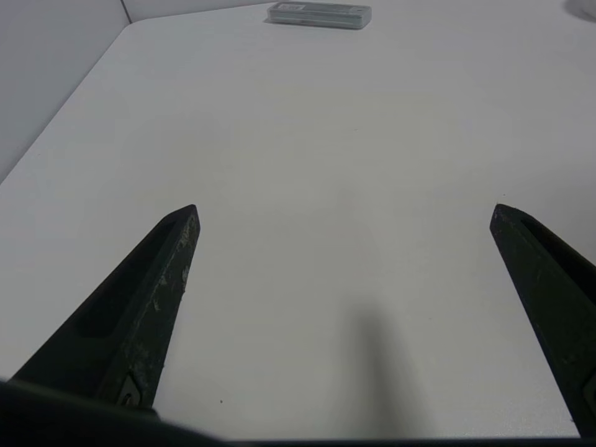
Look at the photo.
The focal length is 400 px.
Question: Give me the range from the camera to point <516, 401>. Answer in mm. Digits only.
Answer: 192

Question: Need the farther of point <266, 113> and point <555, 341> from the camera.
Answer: point <266, 113>

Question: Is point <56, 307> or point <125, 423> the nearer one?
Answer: point <125, 423>

